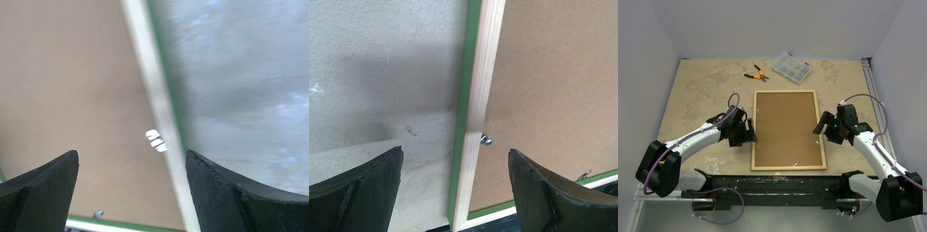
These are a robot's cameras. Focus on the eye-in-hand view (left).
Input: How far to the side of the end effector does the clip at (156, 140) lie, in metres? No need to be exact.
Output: Right: 0.03 metres.
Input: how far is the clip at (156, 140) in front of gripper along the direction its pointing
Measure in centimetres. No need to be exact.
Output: 5 centimetres.
